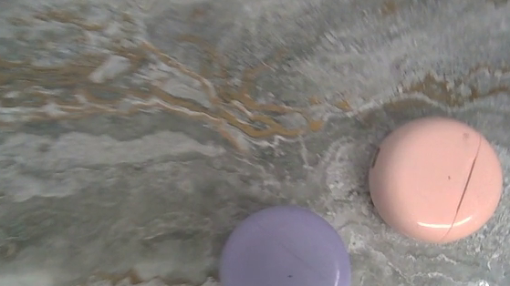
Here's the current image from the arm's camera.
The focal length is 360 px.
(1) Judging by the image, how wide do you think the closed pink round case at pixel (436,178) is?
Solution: Approx. 5cm
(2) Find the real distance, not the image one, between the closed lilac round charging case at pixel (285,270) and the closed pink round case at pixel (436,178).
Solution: Approx. 7cm
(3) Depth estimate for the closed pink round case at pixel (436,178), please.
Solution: Approx. 13cm
